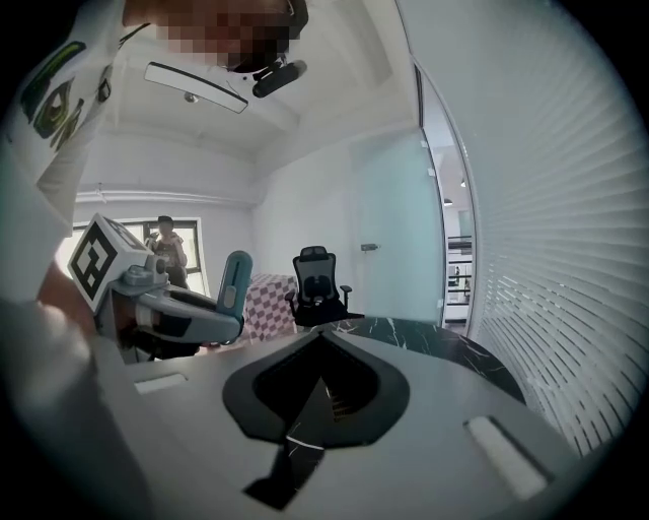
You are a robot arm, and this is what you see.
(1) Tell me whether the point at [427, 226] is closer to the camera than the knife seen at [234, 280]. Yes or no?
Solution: no
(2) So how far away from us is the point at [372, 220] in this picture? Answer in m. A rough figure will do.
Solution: approximately 1.71 m
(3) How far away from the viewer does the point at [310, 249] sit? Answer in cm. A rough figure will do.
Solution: approximately 182 cm
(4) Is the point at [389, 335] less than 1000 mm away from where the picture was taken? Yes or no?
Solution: yes
